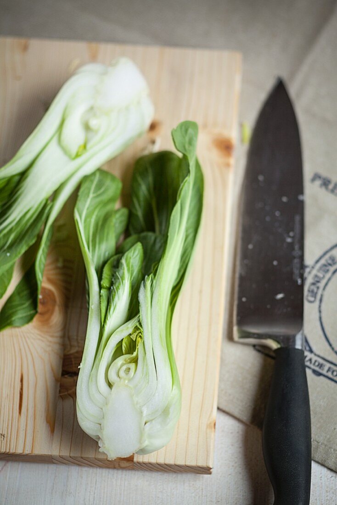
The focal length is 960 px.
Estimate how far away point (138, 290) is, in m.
0.599
